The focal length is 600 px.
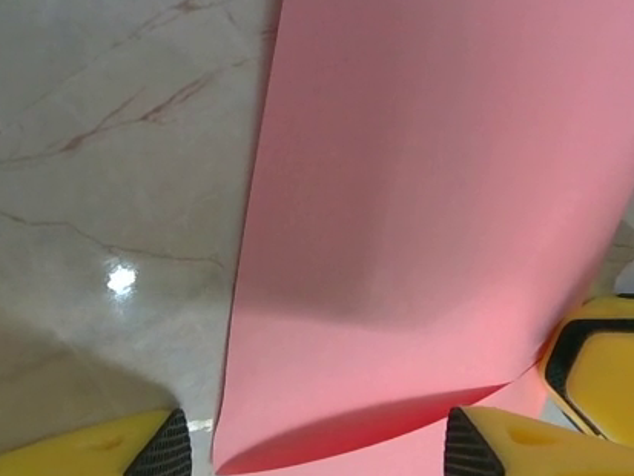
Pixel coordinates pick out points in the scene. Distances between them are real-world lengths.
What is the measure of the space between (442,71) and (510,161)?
0.028 metres

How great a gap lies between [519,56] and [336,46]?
3.5 cm

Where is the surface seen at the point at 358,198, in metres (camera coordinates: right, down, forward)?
(0.006, -0.006, 0.089)

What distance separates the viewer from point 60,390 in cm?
7.7

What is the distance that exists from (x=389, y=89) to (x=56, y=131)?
0.142 ft

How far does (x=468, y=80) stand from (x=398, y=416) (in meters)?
0.072

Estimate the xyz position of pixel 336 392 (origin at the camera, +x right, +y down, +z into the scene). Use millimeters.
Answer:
(4, 28, 112)

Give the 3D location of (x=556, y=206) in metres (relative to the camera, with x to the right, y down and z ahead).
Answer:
(0.048, -0.006, 0.122)

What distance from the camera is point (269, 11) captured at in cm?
6.6

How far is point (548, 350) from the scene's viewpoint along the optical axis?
0.469ft

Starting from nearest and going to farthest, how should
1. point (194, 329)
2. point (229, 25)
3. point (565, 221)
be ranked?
point (229, 25) → point (194, 329) → point (565, 221)

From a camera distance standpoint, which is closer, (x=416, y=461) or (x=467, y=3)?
(x=467, y=3)

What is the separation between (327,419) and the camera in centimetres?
11.4

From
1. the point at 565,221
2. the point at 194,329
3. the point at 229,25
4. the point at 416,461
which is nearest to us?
the point at 229,25

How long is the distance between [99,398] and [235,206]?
0.105 ft

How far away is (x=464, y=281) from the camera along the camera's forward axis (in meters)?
0.117

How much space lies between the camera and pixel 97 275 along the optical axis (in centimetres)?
7.1

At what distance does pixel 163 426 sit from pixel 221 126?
0.137ft

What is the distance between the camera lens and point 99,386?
0.263 feet

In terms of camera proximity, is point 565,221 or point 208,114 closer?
point 208,114

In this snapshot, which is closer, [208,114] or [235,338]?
[208,114]

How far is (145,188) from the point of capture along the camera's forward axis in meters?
0.069

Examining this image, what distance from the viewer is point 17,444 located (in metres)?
0.078
